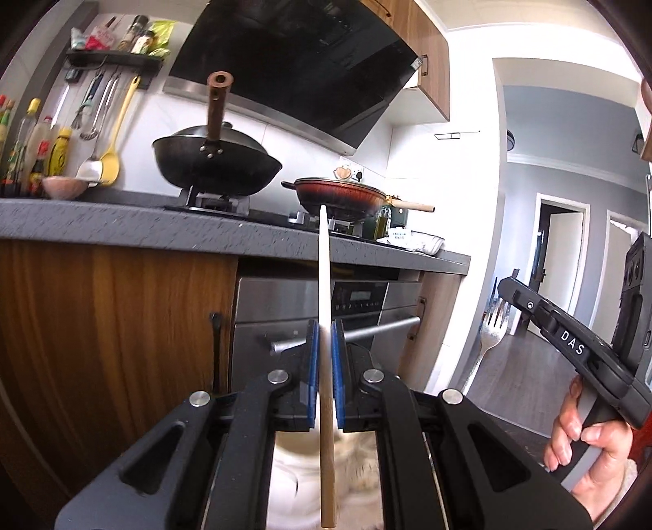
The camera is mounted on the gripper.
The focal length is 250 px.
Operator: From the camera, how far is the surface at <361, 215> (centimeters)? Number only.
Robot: 80.5
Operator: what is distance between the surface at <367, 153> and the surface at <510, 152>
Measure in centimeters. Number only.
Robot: 316.8
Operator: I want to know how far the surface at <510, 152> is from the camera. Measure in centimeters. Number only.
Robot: 270.2
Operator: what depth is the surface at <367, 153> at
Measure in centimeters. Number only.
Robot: 125.7
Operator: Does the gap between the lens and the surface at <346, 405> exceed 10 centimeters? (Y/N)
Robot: N
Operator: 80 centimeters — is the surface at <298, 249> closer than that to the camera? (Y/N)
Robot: Y
